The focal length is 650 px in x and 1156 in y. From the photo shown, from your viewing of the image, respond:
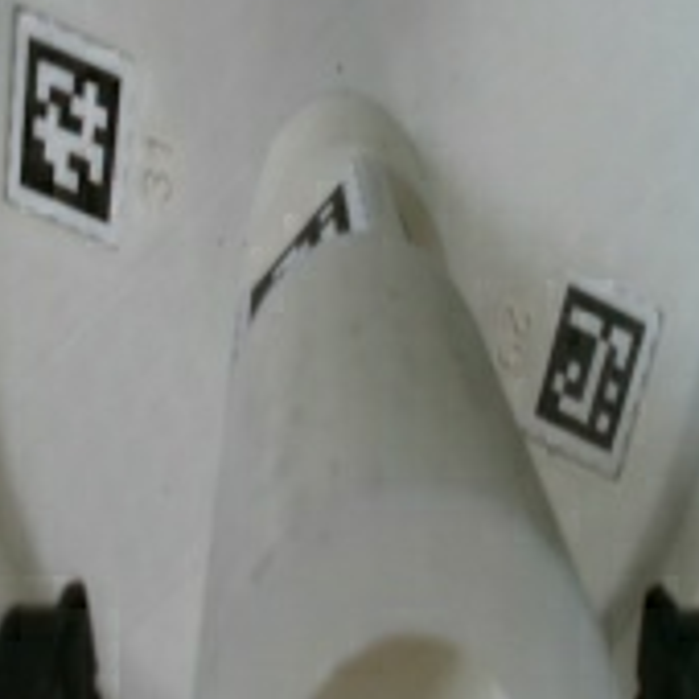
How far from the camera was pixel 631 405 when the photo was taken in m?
0.165

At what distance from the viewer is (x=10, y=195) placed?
0.485ft

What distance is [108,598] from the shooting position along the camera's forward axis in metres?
0.172

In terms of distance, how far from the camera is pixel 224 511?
0.075m

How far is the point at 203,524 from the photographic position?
16.9 centimetres

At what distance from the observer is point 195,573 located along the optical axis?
172mm

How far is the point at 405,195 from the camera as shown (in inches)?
4.58

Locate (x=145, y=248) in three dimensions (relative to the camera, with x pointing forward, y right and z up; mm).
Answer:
(152, -48, 13)

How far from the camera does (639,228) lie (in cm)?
15.5

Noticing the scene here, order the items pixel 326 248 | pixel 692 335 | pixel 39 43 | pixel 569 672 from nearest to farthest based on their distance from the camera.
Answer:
1. pixel 569 672
2. pixel 326 248
3. pixel 39 43
4. pixel 692 335

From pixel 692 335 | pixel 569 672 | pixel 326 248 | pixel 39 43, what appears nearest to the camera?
pixel 569 672

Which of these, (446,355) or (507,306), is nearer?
(446,355)

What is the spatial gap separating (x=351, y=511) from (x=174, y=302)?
0.107 m

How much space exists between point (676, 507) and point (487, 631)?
12.9 centimetres

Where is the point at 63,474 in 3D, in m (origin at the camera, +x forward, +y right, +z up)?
(0.164, -0.073, -0.018)

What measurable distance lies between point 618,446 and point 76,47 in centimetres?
14.1

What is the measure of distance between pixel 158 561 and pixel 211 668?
0.384ft

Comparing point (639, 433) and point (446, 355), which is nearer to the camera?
point (446, 355)

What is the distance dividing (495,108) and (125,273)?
8.9cm

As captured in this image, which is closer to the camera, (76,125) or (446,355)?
(446,355)

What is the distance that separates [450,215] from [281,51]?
0.147 ft

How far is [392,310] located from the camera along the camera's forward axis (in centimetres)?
7.8

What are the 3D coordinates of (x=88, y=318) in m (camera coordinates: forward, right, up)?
(0.155, -0.063, 0.004)
